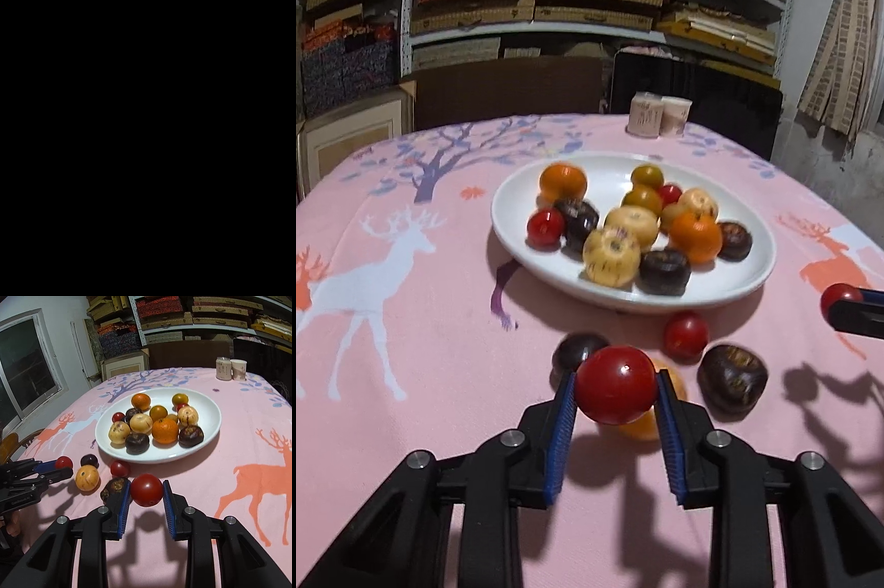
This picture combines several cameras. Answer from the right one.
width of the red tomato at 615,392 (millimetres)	30
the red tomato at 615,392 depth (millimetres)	107
